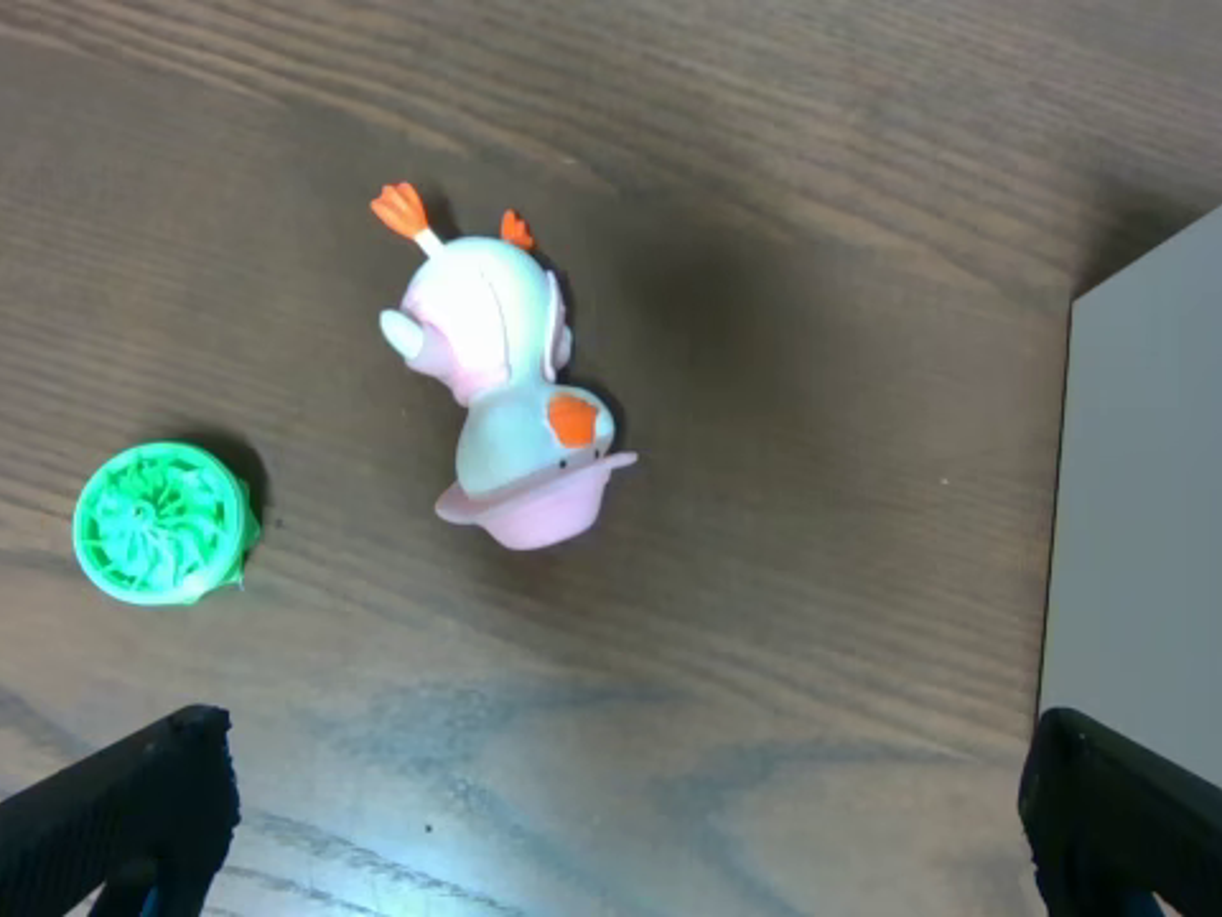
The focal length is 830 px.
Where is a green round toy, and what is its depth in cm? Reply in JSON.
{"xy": [166, 531], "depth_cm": 25.7}
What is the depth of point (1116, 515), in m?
0.283
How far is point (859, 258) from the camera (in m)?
0.334
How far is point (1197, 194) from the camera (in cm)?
35.7
